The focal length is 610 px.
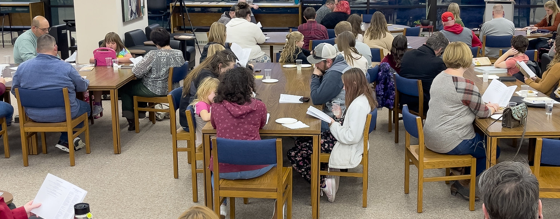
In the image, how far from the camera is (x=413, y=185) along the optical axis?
4.96m

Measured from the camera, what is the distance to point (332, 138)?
15.2 feet

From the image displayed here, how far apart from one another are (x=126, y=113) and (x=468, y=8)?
929cm

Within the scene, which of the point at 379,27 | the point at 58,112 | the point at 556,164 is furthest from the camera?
the point at 379,27

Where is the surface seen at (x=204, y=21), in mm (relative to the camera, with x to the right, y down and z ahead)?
(-1678, -1953, 13554)

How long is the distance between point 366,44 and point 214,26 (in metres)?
1.98

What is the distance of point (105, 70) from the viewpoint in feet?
21.7

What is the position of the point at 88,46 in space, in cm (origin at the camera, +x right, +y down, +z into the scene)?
(-297, -97, 949)

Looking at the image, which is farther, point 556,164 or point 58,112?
point 58,112

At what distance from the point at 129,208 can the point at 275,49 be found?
9071mm

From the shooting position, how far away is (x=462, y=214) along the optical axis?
14.4 feet

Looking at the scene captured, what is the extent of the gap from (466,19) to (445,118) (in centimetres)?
981

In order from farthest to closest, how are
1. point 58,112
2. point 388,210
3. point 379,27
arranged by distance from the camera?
point 379,27 → point 58,112 → point 388,210

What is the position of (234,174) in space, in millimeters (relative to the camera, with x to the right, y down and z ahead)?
(-293, 422, 3956)

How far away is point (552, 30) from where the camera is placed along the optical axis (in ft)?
30.2

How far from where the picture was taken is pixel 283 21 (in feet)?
44.4

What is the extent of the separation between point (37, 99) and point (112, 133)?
0.92 metres

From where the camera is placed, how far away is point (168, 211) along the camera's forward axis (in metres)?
4.51

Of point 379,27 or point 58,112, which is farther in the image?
point 379,27

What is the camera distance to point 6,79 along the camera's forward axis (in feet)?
19.9

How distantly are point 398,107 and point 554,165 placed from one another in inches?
94.1

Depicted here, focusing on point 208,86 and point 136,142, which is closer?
point 208,86

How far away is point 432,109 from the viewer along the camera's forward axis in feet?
14.7
